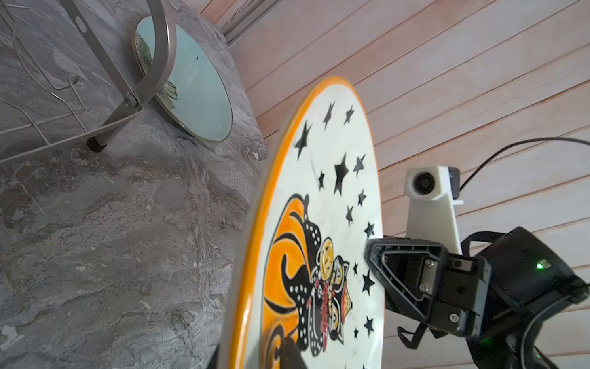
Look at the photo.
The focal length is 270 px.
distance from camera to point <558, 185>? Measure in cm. 54 cm.
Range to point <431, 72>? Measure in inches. The camera is 23 in from point <431, 72>.
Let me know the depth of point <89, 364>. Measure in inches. Looks like 7 in.
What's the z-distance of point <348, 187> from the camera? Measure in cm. I'd say 18 cm.
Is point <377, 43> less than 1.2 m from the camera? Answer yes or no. Yes
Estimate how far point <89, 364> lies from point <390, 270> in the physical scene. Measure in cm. I'd say 25 cm.
